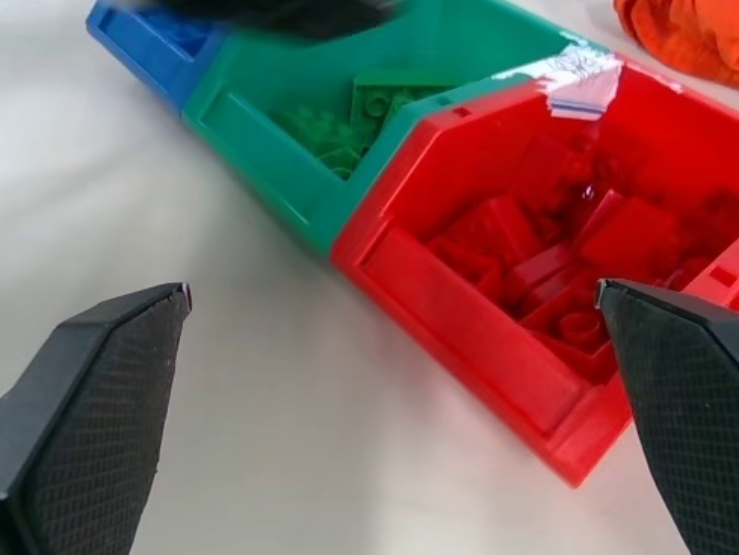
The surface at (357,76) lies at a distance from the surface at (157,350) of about 0.281 m.
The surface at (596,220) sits 0.259 m from the camera.
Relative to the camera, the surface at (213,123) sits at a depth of 0.289 m.
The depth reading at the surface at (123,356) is 0.075 m.
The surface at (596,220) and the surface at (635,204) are 0.017 m apart.
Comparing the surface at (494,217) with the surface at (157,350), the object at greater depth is the surface at (494,217).
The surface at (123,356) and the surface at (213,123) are 0.235 m apart.
